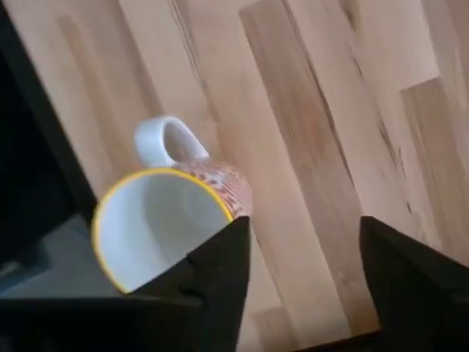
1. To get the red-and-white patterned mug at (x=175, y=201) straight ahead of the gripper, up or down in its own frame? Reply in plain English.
For pointing at the red-and-white patterned mug at (x=175, y=201), the required vertical shift in the gripper's frame is down.
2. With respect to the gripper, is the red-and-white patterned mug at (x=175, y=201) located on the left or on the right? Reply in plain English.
Aligning the TCP with the red-and-white patterned mug at (x=175, y=201) requires a shift to the left.
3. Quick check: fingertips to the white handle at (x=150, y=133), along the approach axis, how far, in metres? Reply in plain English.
The forward distance from the fingertips along the gripper's axis to the white handle at (x=150, y=133) is 0.082 metres.
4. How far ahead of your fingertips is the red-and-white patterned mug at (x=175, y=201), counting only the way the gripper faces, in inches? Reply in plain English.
The approach depth from the fingertips to the red-and-white patterned mug at (x=175, y=201) is about 3.0 inches.
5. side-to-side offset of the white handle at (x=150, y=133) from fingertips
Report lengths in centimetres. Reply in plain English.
Measured sideways from the fingers, the position of the white handle at (x=150, y=133) is 8.3 centimetres left.
